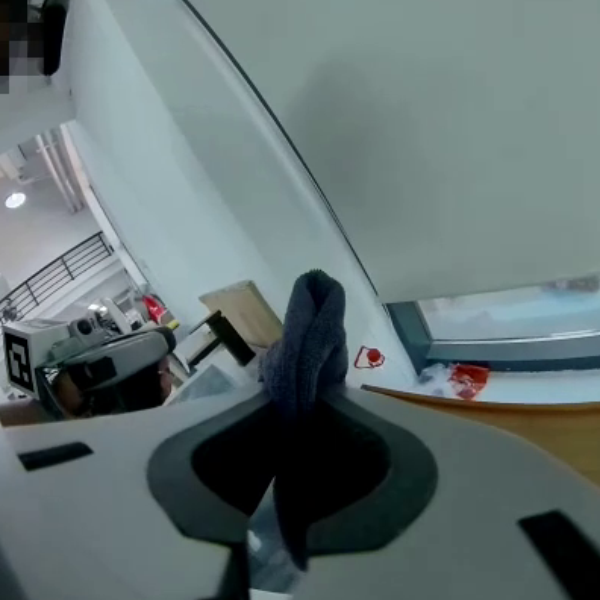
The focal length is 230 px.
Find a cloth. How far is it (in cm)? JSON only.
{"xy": [308, 362], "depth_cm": 8.7}
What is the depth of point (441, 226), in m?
0.380
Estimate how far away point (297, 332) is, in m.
0.093
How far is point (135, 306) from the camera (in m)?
4.929
